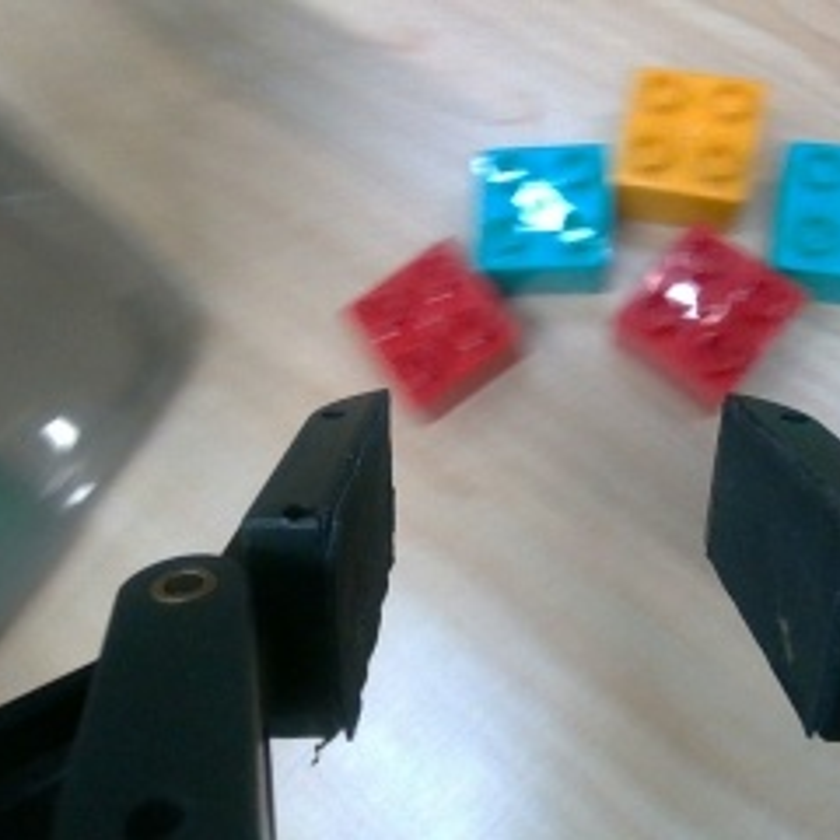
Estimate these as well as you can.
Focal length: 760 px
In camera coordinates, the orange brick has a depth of 7 in.
